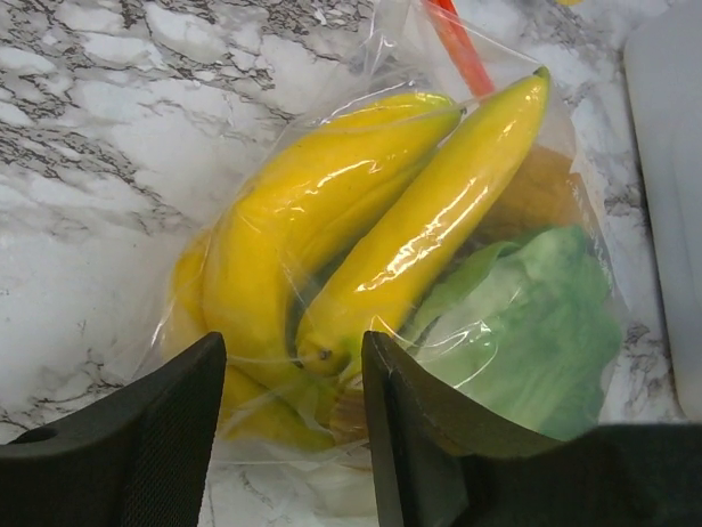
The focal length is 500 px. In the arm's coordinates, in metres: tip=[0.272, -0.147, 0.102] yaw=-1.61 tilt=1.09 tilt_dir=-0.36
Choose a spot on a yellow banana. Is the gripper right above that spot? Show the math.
Yellow banana: pixel (398, 259)
Going straight down, the gripper lands at: (266, 341)
Offset right in the image ~ 0.047 m
Offset up in the image ~ 0.030 m
Image right, in the arm's axes = (cos(yaw), sin(yaw)) = (cos(-1.61), sin(-1.61)) = (-0.039, -0.999)
Image up, in the arm's axes = (-sin(yaw), cos(yaw)) = (0.999, -0.039)
Move = offset right * image right + offset up * image up = 0.047 * (-0.039, -0.999) + 0.030 * (0.999, -0.039) = (0.028, -0.048) m
Target = tip + move = (0.272, -0.147) + (0.028, -0.048) = (0.300, -0.195) m
Length of the move = sqrt(0.028**2 + (-0.048)**2) = 0.056 m
Lined up (within 0.02 m)? 0.056 >= 0.02, so no
